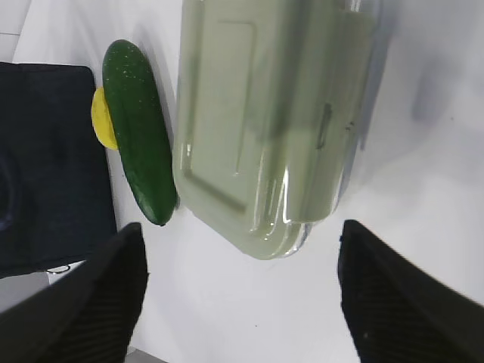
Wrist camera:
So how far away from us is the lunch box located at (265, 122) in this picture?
15.6 cm
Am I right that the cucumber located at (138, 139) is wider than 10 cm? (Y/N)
N
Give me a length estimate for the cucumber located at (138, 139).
17.3 cm
